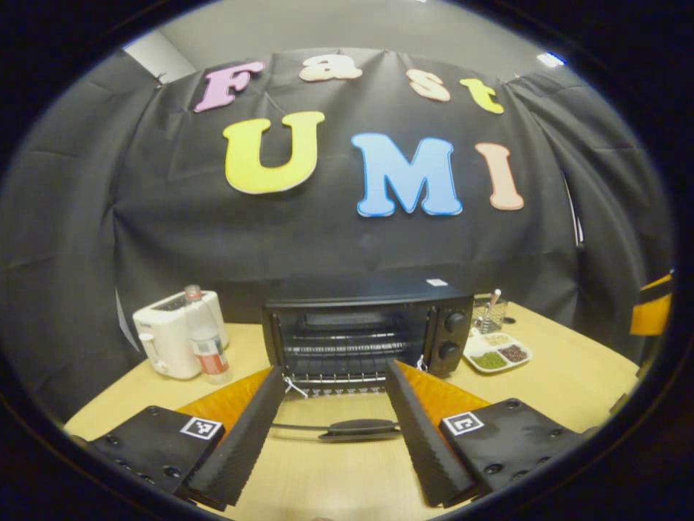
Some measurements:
Let me know the depth of pixel (314, 401). Measure in cm. No need to be exact. Just the number.
35
Between pixel (501, 302) and pixel (383, 144), how far is it? Measure in cm. No need to be exact. Just the number.
66
Say the depth of pixel (383, 144). Measure in cm. No need to be exact. Just the number.
68
Pixel (298, 184) farther than pixel (383, 294) by? Measure in cm. No need to be exact. Just the number.
27
